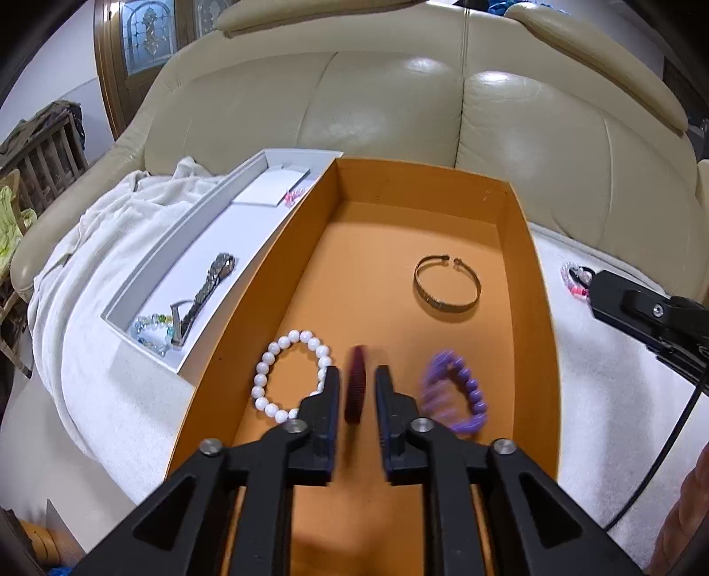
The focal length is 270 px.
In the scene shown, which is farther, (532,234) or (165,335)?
(532,234)

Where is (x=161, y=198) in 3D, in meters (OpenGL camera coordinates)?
(-0.321, 0.177, -0.347)

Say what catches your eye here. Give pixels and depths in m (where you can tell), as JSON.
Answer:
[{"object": "clear bead bracelet", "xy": [153, 332]}, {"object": "metal watch", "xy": [208, 288], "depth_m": 0.234}, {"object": "white blanket", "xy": [598, 399]}]

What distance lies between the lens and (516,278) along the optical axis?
0.214 metres

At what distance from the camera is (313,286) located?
0.241 metres

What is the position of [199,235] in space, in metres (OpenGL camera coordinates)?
(-0.194, 0.087, -0.295)

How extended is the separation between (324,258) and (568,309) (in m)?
0.261

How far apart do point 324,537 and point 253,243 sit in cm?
27.9

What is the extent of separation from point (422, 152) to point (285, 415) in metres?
0.382

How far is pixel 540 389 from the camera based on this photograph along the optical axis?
0.138 m

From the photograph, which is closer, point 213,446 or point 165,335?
point 213,446

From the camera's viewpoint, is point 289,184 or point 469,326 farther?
point 289,184

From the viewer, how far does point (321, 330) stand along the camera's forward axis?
0.212m

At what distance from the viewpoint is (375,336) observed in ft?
0.674

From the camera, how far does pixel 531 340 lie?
0.168m

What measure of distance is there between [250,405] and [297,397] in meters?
0.036

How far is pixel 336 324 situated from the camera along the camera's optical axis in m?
0.215

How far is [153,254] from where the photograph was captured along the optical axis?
0.768 ft
